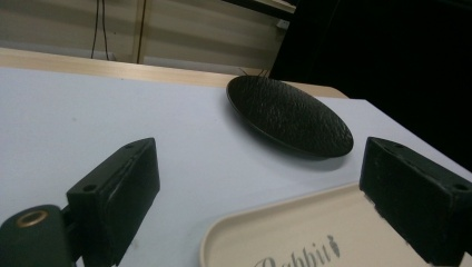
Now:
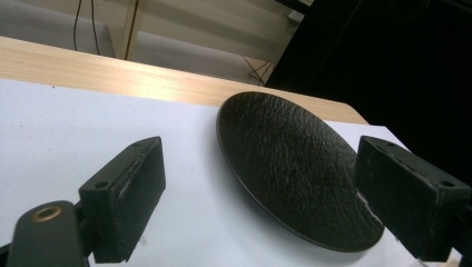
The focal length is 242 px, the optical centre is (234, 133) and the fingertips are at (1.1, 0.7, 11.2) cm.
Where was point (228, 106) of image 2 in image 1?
[232, 83]
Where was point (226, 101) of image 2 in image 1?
[230, 82]
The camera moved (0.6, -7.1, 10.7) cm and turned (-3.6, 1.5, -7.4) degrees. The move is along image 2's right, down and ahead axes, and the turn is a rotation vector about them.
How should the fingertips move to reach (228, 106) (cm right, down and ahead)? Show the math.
Match in image 1: (232, 83)
Lens distortion: small
With the camera's turn undone = (232, 83) rotated by (3.6, -1.5, 7.4) degrees = (233, 67)
Disparity in y = 67 − 106 = -39 px
Pixels from centre = 67 − 133 = -66 px
Depth = (focal length × move down − pixels from centre × move ahead) / disparity = (242 × (-7.1) − (-66) × 10.7) / (-39) = (-1718.2 − (-706.2)) / (-39) = -1012 / (-39) = 25.9 cm
Right of the camera = (x − centre x) × depth / focal length = (228 − 234) × 25.9 / 242 = -0.6 cm
Down from the camera = (y − centre y) × depth / focal length = (106 − 133) × 25.9 / 242 = -2.9 cm
Offset = (right, down, depth) − fingertips = (-0.6, -2.9, 25.9) − (1.1, 0.7, 11.2) = (-1.7, -3.6, 14.7) cm
Between the fingers? no
